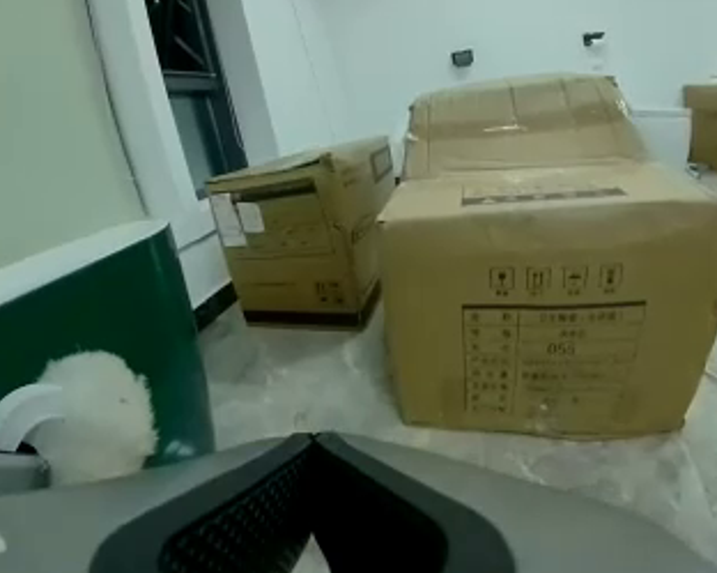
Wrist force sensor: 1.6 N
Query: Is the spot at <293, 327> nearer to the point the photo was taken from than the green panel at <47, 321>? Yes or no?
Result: no
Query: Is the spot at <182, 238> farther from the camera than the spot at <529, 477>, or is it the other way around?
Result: the spot at <182, 238>
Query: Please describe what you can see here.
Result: A gripper at the bottom edge faces several cardboard boxes on a light, marbled floor, with a green object and something white and fluffy on the left, and a window and pale walls behind.
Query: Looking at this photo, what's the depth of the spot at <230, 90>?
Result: 1705 millimetres
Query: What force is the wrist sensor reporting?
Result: 1.6 N
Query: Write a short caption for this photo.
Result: Cardboard boxes sit on a pale floor in front of a robot's gripper.
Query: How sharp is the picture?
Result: It is somewhat soft and blurry, so most of the small print is hard to read.
